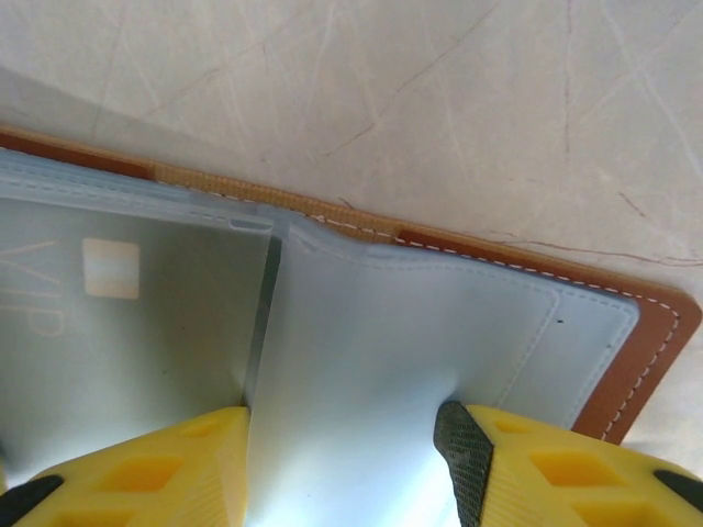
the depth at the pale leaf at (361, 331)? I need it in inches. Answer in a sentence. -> Along the camera's viewing axis, the pale leaf at (361, 331) is 3.0in out.
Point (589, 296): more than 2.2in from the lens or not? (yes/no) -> yes
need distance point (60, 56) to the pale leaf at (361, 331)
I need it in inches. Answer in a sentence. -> The distance separating point (60, 56) and the pale leaf at (361, 331) is roughly 2.6in.
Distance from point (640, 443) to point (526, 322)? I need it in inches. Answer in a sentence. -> The distance from point (526, 322) to point (640, 443) is 2.0in.
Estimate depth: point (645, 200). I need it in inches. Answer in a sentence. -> The distance from the camera to point (645, 200) comes out to 2.9in.
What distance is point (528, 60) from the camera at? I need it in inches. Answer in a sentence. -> The picture puts point (528, 60) at a depth of 2.5in.
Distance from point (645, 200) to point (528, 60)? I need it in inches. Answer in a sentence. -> As the crow flies, point (528, 60) to point (645, 200) is 1.2in.
